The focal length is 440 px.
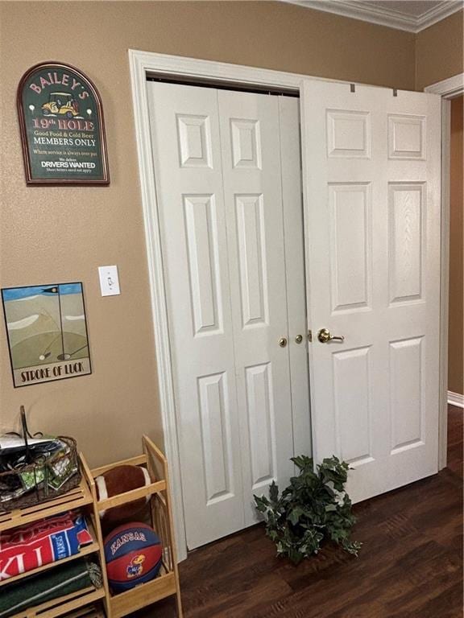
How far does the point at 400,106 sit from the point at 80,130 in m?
1.53

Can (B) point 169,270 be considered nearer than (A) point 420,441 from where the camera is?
Yes

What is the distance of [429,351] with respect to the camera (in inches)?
95.9

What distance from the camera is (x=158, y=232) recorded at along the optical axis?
180 centimetres

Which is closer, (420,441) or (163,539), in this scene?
(163,539)

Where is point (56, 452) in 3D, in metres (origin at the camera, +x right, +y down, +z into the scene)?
(-0.58, 0.47, 1.46)

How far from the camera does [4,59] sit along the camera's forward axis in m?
1.51

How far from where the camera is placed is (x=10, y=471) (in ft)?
4.54

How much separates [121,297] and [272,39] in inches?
52.0

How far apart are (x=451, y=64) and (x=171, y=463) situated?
235cm

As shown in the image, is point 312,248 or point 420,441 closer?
point 312,248

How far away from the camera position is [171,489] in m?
1.96

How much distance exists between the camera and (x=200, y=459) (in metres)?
2.02

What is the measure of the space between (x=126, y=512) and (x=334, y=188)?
165 centimetres

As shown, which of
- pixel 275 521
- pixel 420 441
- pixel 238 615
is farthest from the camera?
pixel 420 441

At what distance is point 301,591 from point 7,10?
2.40 m

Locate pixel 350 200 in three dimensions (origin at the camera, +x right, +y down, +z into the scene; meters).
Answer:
(0.56, -0.52, 2.12)

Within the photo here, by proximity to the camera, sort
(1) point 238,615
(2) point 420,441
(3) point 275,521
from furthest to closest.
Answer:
1. (2) point 420,441
2. (3) point 275,521
3. (1) point 238,615

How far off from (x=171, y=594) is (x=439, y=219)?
2.16 m

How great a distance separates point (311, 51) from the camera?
206cm

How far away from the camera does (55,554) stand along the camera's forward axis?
1.40m

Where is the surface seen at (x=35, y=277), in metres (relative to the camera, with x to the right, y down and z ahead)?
(-0.72, -0.12, 1.62)

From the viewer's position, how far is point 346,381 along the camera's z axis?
7.29 ft
